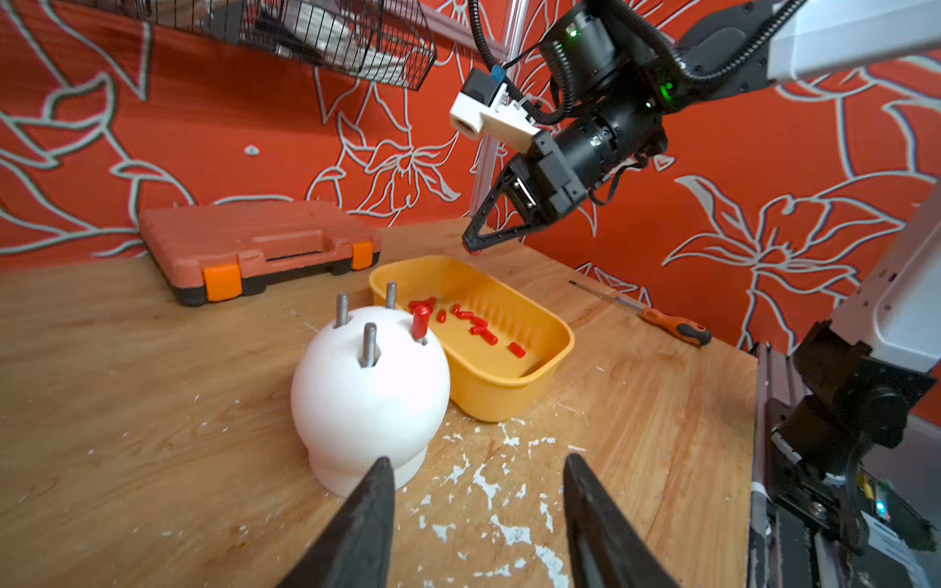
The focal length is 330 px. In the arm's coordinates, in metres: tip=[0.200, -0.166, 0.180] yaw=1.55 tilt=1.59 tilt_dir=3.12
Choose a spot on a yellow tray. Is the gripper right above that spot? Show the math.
Yellow tray: pixel (498, 382)
Going straight down, the gripper lands: below the image
Offset right in the image ≈ 0.040 m
Offset up in the image ≈ 0.163 m
Image right, in the arm's axes = (cos(yaw), sin(yaw)) = (cos(1.55), sin(1.55)) = (0.021, 1.000)
Image up, in the arm's axes = (-sin(yaw), cos(yaw)) = (-1.000, 0.021)
Move = offset right · image right + offset up · image up = 0.040 · (0.021, 1.000) + 0.163 · (-1.000, 0.021) = (-0.162, 0.043) m
Target = tip + move = (0.200, -0.166) + (-0.162, 0.043) = (0.038, -0.123) m
Distance to move = √((-0.162)² + 0.043²) = 0.168 m
Lined up (within 0.02 m)? 0.168 ≥ 0.02, so no
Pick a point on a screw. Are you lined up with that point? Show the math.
Screw: pixel (390, 301)
Going straight down, the gripper lands: below the image
Offset right in the image ≈ -0.059 m
Offset up in the image ≈ 0.165 m
Image right, in the arm's axes = (cos(yaw), sin(yaw)) = (cos(1.55), sin(1.55)) = (0.021, 1.000)
Image up, in the arm's axes = (-sin(yaw), cos(yaw)) = (-1.000, 0.021)
Move = offset right · image right + offset up · image up = -0.059 · (0.021, 1.000) + 0.165 · (-1.000, 0.021) = (-0.166, -0.056) m
Target = tip + move = (0.200, -0.166) + (-0.166, -0.056) = (0.034, -0.222) m
Distance to move = √((-0.166)² + (-0.056)²) = 0.175 m
Lined up (within 0.02 m)? 0.175 ≥ 0.02, so no
